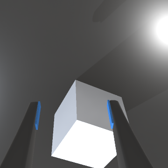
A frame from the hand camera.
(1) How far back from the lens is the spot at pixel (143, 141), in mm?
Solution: 204 mm.
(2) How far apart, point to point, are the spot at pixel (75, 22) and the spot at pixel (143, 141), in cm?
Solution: They're about 13.0 cm apart.
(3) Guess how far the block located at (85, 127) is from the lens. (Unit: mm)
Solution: Looks like 130 mm.
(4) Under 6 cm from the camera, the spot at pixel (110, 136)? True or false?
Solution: False
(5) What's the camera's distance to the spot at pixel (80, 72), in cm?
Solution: Depth: 15.4 cm.
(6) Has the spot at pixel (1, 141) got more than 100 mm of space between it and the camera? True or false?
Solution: True
